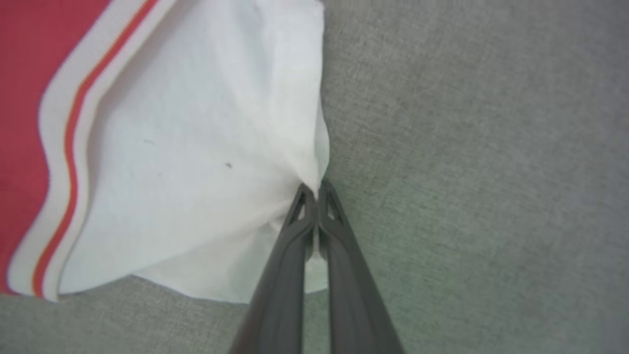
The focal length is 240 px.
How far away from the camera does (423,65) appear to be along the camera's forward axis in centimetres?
9.4

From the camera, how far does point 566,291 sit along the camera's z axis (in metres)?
0.110

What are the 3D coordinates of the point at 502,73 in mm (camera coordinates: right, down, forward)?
(81, -43, 99)

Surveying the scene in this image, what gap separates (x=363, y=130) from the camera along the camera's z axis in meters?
0.093

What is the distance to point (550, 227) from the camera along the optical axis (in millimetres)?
107

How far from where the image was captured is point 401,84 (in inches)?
3.69

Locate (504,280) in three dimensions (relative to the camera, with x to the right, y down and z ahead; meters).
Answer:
(0.089, 0.049, 0.106)

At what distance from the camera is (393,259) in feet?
0.327

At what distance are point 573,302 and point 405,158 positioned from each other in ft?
0.391

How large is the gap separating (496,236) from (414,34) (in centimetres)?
9.4

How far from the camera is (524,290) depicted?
4.24 inches

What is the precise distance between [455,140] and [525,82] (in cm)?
4.2

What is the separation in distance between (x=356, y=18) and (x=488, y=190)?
0.295 ft

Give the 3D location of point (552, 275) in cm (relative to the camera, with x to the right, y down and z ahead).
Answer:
(11.6, 4.9, 10.9)

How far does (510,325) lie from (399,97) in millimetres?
120

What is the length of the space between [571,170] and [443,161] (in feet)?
0.224

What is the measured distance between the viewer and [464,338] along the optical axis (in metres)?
0.106

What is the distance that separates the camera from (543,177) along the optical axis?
0.343 feet
